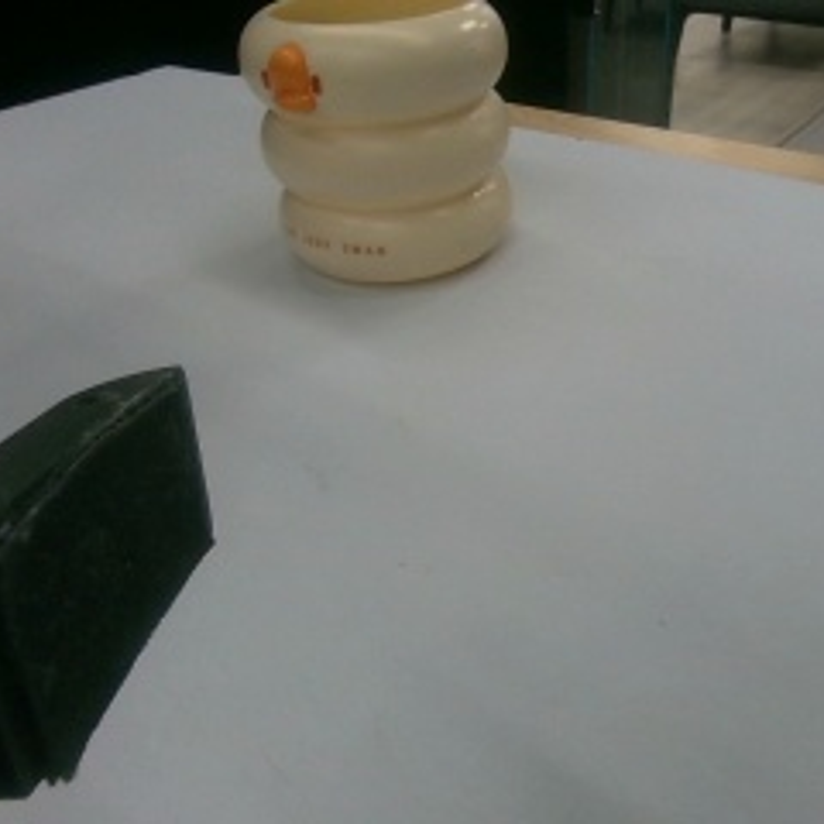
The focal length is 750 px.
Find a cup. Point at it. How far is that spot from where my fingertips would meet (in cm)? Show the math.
Where the fingertips would meet: pixel (579, 455), depth: about 11.2 cm
Cup: pixel (372, 73), depth: about 25.6 cm
Ahead = object depth - fingertip depth = 25.6 - 11.2 = 14.4 cm
Right of the fingertips: about -6.0 cm
Down from the fingertips: about -12.3 cm
Total distance = sqrt(ahead^2 + right^2 + down^2) = sqrt(14.4^2 + (-6.0)^2 + (-12.3)^2) = 19.9 cm
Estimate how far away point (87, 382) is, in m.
0.266
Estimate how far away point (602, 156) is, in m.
0.426
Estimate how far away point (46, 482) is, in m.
0.065
